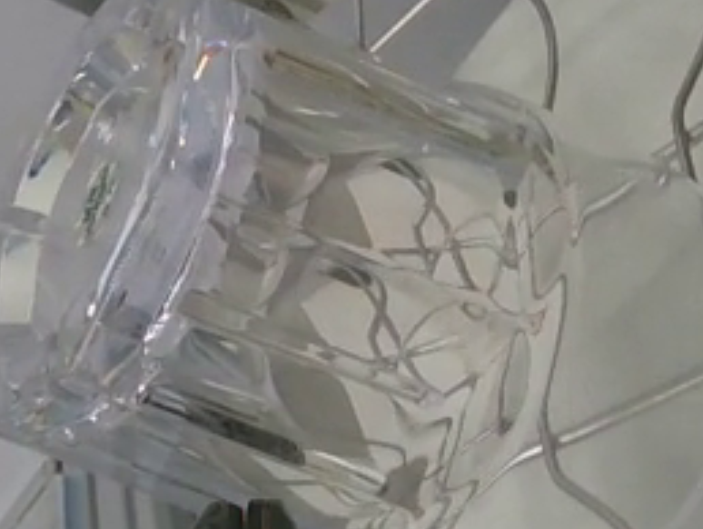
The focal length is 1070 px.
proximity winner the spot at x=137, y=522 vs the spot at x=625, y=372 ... the spot at x=625, y=372
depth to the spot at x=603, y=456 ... 230mm
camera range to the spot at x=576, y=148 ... 273mm
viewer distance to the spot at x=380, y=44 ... 289mm
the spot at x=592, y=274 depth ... 252mm
